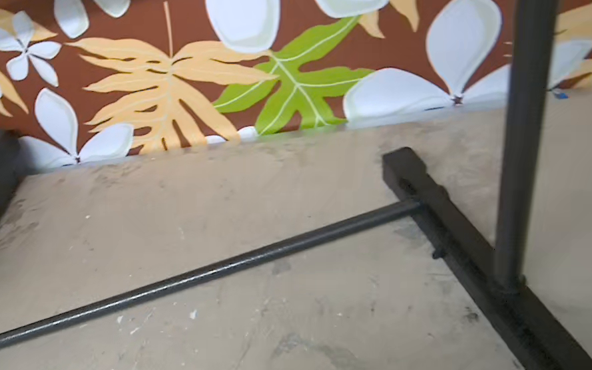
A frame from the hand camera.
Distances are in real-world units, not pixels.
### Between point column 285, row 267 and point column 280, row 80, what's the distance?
22.7 centimeters.

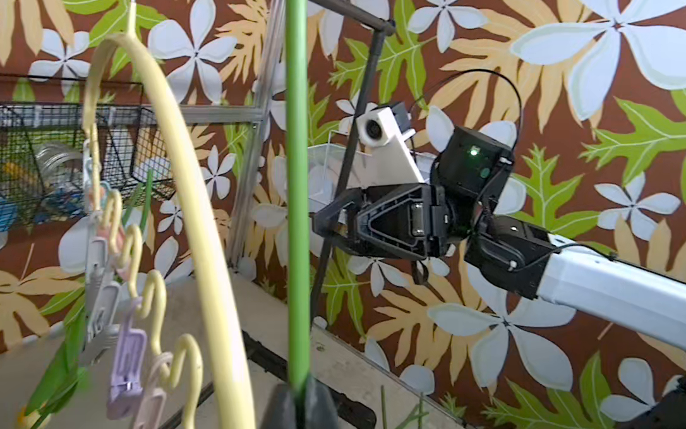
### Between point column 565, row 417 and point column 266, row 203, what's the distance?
74.0 centimeters.

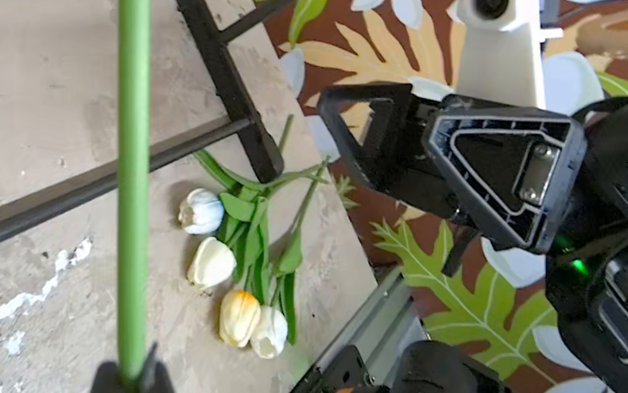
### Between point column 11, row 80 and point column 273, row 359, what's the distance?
34.4 centimeters.

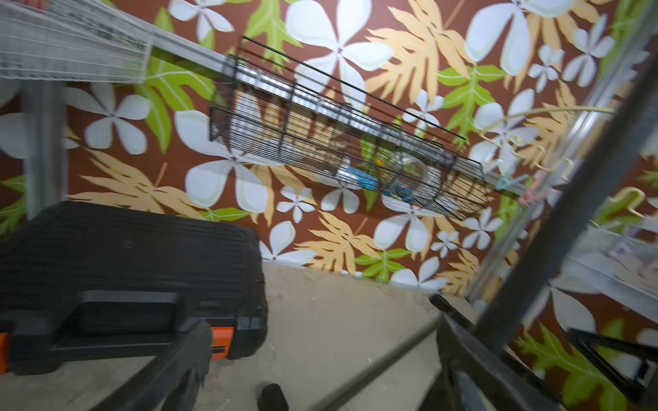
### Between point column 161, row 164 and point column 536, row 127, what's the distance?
96.3 centimeters.

